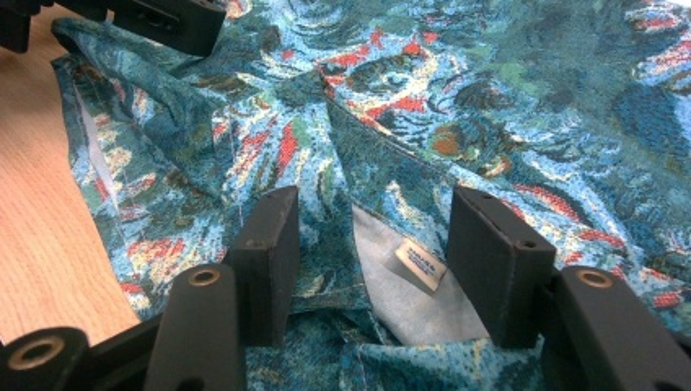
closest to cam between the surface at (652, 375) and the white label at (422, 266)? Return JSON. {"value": "surface at (652, 375)"}
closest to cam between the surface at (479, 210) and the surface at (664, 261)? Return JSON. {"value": "surface at (479, 210)"}
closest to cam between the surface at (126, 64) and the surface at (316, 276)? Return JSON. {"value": "surface at (316, 276)"}
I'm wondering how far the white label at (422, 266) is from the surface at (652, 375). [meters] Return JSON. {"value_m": 0.050}
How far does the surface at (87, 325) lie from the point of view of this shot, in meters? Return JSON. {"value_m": 0.108}
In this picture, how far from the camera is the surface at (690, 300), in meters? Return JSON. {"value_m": 0.096}
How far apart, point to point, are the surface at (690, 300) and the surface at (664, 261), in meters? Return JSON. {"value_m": 0.012}
